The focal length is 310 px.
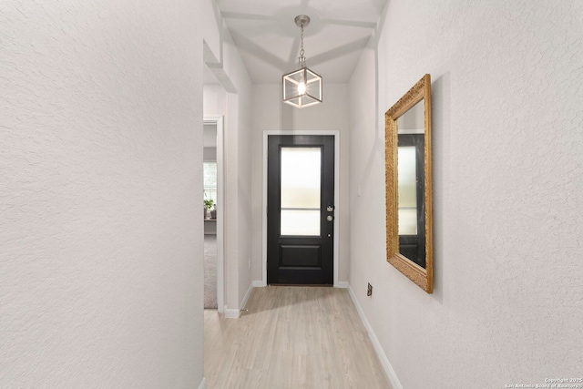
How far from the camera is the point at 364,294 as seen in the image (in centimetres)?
292

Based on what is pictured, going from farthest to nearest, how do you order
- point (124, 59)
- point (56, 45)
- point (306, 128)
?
point (306, 128) > point (124, 59) > point (56, 45)

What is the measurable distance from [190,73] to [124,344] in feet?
4.34

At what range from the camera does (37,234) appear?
0.69 metres

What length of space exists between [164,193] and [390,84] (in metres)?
1.66

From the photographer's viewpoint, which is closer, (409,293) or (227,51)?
(409,293)

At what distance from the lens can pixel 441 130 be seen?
137 centimetres

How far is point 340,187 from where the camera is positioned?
3.90 meters

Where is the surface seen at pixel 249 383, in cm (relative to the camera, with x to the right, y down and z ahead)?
(-28, 123, 200)

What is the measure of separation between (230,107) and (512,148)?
2.57 metres

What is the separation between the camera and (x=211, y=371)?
2.13 metres

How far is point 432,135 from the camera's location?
1.46 meters

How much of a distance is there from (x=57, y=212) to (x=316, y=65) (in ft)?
10.0

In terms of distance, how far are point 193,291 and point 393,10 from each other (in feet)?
7.24

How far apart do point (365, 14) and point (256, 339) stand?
2759mm

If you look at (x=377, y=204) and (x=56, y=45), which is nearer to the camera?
(x=56, y=45)

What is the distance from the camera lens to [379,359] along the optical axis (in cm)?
226

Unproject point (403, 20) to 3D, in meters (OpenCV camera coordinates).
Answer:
(0.68, -1.06, 1.87)

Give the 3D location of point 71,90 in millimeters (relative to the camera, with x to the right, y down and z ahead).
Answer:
(-565, -267, 787)

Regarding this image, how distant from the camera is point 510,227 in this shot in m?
0.92

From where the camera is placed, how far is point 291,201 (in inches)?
155

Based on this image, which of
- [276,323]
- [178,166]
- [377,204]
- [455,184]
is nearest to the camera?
[455,184]

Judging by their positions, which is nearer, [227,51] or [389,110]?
[389,110]
